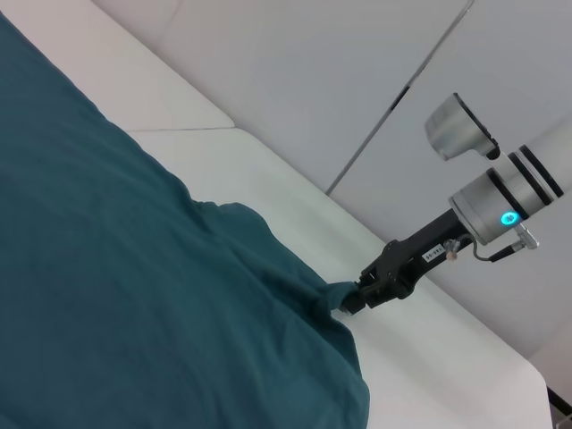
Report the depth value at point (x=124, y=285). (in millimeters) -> 370 mm
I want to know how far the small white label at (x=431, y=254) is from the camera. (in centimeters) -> 46.5 cm
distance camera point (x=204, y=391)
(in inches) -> 13.3 in
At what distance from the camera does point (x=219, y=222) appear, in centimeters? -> 51.2 cm
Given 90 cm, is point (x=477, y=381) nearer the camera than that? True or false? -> true
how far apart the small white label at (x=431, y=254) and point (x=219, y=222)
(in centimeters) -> 19.3 cm
